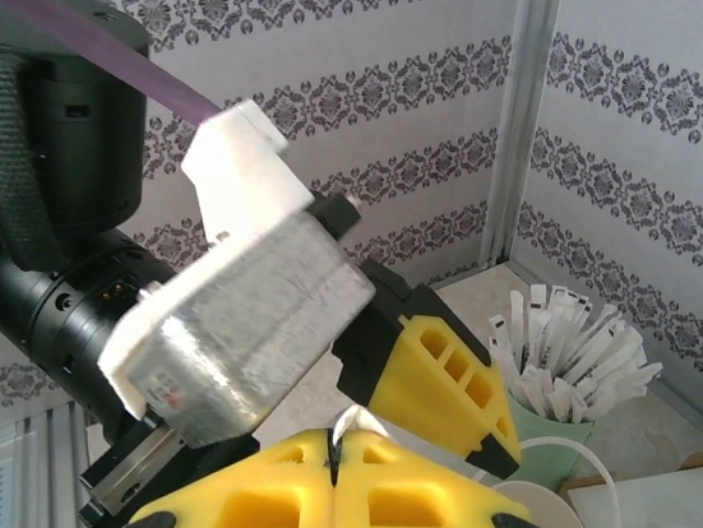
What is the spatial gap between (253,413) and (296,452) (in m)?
0.016

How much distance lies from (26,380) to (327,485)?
0.729m

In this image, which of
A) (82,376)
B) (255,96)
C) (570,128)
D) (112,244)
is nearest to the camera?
(82,376)

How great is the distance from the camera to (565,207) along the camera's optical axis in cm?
77.0

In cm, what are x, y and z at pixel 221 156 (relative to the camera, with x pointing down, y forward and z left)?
(-2.3, 10.6, 2.8)

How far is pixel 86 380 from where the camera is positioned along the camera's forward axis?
0.158 meters

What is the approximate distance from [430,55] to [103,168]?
0.589 metres

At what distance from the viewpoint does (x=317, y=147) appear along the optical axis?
2.150 feet

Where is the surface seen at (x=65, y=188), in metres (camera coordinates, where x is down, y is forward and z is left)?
(-0.022, 0.142, 0.083)

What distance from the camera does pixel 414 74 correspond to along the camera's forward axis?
66.0cm

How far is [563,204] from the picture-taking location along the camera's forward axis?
0.774 m

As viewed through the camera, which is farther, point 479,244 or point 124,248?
point 479,244

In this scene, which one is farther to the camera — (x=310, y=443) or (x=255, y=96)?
(x=255, y=96)

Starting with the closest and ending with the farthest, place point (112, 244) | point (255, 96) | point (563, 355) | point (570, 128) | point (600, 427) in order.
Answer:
point (112, 244) < point (563, 355) < point (255, 96) < point (600, 427) < point (570, 128)

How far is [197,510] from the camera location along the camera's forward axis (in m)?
0.063

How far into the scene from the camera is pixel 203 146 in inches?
4.35

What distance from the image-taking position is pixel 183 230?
63.0cm

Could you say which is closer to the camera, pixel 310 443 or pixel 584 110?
pixel 310 443

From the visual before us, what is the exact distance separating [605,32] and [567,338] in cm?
38.5

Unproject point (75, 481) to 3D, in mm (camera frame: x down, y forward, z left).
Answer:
(271, 606, 344)

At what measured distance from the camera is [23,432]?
66.1 centimetres

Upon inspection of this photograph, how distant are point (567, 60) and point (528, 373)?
457 millimetres

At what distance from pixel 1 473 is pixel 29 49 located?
696mm
